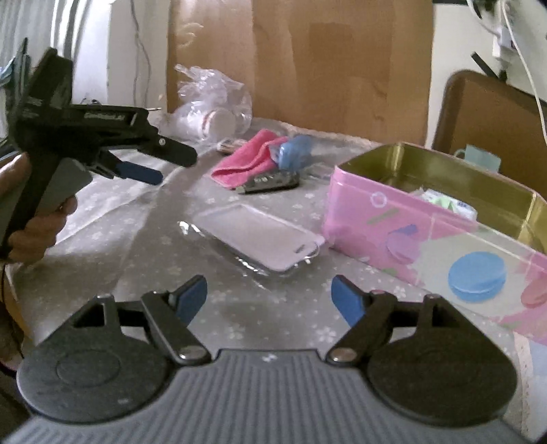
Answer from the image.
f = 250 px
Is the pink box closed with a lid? No, it's open.
Say the depth of the pink tin box at (427, 222). In cm, please. Return JSON. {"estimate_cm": 15.3}
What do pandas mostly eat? Bamboo
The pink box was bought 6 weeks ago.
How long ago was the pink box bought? 6 weeks ago
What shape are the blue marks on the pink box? Round
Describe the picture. Black gripper parts reach over a grey speckled tabletop holding an open pink box, a pale rounded rectangular object, a pink cloth and some clear plastic, with brown panels behind.
